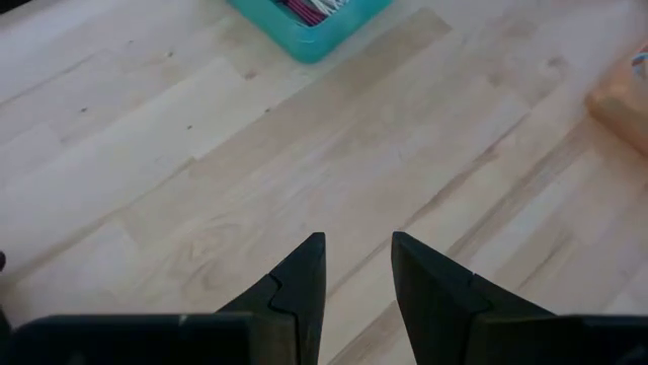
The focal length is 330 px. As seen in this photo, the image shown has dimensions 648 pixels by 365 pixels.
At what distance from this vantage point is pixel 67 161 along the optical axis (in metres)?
0.34

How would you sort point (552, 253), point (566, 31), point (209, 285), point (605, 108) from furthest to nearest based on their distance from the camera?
1. point (566, 31)
2. point (605, 108)
3. point (552, 253)
4. point (209, 285)

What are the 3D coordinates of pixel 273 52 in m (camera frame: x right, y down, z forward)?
(-0.064, -0.160, 0.392)

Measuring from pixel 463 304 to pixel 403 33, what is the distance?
415mm

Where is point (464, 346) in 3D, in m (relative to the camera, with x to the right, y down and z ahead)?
(0.026, 0.030, 0.060)

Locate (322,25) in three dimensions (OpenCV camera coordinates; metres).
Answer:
(-0.005, -0.169, 0.347)

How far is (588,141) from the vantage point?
373mm

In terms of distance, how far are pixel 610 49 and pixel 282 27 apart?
1.366 feet

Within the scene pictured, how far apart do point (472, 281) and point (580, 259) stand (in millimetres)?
349

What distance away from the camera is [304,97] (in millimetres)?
375

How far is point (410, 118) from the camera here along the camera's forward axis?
1.225 feet

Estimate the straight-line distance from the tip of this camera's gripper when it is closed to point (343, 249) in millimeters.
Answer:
219

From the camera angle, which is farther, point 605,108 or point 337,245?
point 605,108

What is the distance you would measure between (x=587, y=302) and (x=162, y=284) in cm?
41.1

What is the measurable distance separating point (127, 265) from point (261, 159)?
0.16 m

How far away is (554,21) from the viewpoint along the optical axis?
427 millimetres

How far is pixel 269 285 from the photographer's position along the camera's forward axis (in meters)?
0.07

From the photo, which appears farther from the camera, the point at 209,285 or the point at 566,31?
the point at 566,31

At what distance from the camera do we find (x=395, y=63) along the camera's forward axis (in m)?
0.40

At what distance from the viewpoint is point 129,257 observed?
0.31 meters

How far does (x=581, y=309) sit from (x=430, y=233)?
0.527ft

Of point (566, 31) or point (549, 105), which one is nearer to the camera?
point (549, 105)

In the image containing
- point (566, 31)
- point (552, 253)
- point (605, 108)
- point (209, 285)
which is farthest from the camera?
point (566, 31)

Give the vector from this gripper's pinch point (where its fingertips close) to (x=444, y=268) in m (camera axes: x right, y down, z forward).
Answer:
(0.018, 0.000, -0.032)

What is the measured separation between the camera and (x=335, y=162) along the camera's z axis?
352mm

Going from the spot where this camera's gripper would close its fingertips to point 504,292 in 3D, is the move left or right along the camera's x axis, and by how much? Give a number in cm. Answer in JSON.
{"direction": "right", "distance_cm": 2.6}

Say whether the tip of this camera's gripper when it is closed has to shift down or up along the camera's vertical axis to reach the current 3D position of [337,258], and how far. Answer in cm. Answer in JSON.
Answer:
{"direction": "down", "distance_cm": 5.2}
